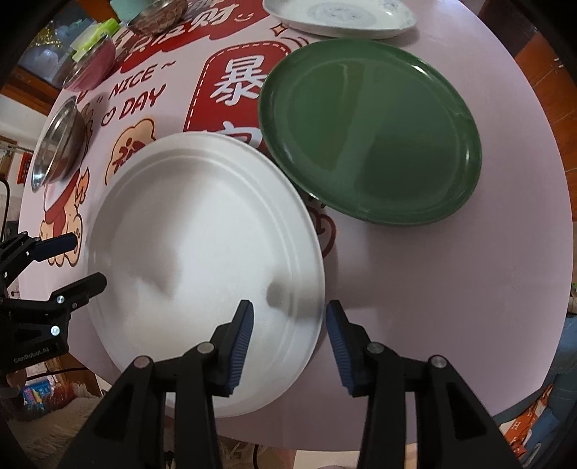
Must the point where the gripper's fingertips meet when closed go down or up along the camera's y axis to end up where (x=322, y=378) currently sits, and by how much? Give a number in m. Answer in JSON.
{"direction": "down", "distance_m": 0.060}

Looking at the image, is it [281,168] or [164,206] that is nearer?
[281,168]

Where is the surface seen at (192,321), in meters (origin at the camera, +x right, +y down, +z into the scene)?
(-0.075, 0.056, 0.152)

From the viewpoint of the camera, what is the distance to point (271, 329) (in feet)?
0.47

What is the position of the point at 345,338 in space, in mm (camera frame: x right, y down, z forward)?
(22, 35, 79)

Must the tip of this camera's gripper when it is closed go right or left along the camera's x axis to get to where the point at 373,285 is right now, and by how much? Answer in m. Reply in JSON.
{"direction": "right", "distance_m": 0.056}

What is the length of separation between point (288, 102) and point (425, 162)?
11.0cm

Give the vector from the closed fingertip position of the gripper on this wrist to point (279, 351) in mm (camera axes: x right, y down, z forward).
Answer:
(-7, 30, 3)

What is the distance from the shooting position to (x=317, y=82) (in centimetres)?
13.7

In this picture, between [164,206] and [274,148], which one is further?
[164,206]

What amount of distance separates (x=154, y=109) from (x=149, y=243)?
14.5cm

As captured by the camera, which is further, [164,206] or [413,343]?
[164,206]

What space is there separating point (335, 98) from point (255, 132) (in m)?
0.07

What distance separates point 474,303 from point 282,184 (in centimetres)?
17.7

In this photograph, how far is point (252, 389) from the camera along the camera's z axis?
0.424 feet

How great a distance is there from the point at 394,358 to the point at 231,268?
116 mm

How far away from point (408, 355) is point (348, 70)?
9.16 inches

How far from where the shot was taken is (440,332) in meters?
0.13

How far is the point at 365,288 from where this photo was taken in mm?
141

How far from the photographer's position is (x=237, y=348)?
8.1cm

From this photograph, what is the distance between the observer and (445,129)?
0.12 m

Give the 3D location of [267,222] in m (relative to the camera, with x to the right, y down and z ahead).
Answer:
(-0.014, -0.016, 0.136)

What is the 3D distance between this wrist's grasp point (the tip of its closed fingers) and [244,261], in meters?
0.04

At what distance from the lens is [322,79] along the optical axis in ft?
0.45

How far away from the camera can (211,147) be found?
0.445ft
